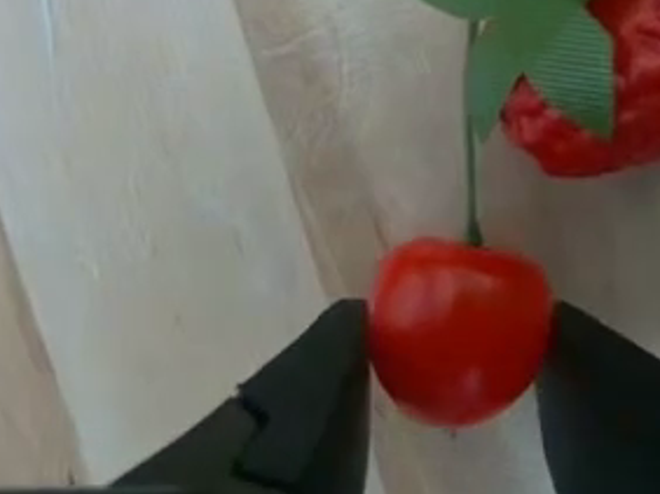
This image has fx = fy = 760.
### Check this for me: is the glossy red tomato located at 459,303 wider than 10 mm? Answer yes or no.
yes

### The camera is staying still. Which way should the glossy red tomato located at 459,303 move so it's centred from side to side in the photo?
left

